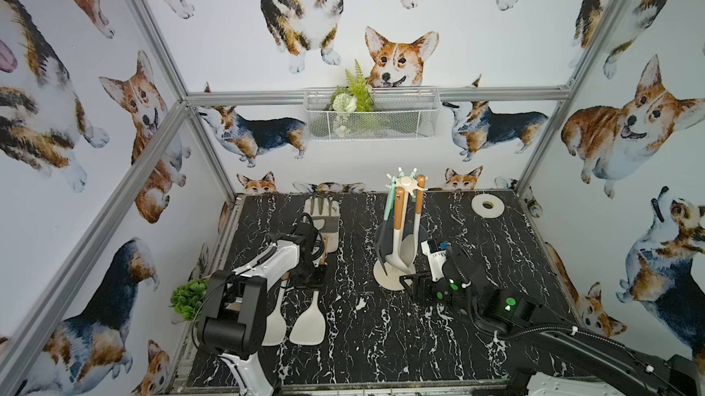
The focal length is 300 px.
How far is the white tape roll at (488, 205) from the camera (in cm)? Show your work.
True size ≈ 12.5 cm
Edge pixels: (471, 205), (504, 205)
Size in the image = 504 − 471 = 33 px
Distance = focal length × true size ÷ size in the image = 300 × 12.5 ÷ 33 = 113.6 cm
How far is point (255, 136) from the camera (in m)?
1.057
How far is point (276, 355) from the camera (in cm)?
84.3
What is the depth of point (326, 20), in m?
0.801
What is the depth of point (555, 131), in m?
1.033
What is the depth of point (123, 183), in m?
0.687
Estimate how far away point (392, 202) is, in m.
0.717
